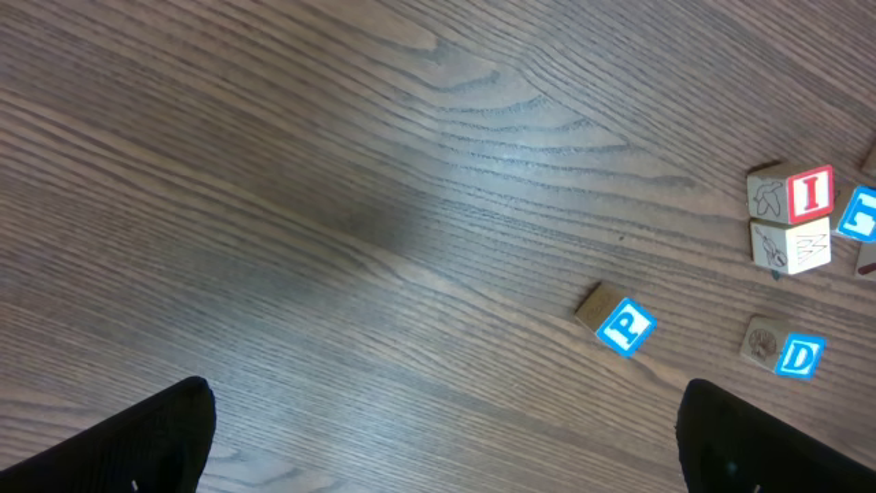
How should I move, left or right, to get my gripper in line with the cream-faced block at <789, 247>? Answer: Pretty sure it's right.
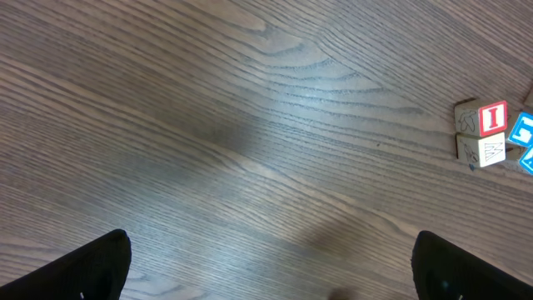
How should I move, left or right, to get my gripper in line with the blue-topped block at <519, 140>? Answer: Pretty sure it's right.
